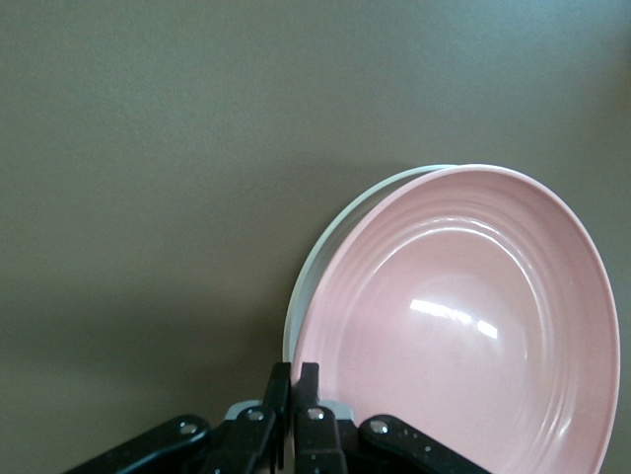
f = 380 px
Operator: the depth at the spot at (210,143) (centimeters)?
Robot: 19.4
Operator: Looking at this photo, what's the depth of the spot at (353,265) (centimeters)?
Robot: 16.1
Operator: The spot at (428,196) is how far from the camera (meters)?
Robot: 0.168
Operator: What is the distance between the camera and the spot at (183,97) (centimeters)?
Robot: 18.8
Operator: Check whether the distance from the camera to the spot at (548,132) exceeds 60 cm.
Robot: no
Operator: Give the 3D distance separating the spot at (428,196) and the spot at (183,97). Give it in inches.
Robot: 5.0
